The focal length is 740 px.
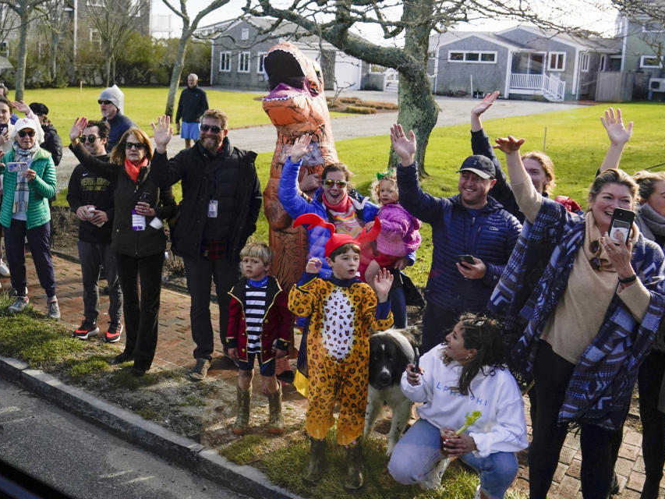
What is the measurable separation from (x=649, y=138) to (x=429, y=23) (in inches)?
476

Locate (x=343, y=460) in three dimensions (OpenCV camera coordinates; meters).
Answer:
(0.07, 1.31, 4.56)

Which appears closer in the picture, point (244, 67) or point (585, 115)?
point (585, 115)

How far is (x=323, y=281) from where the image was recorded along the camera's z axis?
14.6ft

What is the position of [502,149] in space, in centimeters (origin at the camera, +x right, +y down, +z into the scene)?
(89, -52, 384)

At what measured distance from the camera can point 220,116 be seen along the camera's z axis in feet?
18.7

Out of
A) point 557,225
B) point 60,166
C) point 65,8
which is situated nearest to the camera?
point 557,225

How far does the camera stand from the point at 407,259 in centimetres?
523

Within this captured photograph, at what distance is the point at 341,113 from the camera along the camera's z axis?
27123 mm

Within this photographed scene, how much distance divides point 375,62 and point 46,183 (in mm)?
5181

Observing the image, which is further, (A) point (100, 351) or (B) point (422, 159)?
(B) point (422, 159)

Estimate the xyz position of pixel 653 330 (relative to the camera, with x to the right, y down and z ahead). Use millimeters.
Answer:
(1548, 393, 3523)

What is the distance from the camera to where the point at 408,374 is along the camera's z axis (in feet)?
13.0

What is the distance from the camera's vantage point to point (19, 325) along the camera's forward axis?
6.77 metres

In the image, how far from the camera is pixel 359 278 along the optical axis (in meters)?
4.65

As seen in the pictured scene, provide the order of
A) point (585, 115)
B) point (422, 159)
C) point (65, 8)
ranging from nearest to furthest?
point (422, 159) → point (585, 115) → point (65, 8)

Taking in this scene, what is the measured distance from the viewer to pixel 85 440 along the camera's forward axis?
502cm

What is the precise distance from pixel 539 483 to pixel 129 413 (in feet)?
9.48

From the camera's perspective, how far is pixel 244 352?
4.97 metres

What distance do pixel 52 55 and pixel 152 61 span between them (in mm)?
4747

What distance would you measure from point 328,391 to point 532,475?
123 centimetres

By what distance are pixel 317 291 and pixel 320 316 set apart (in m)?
0.15
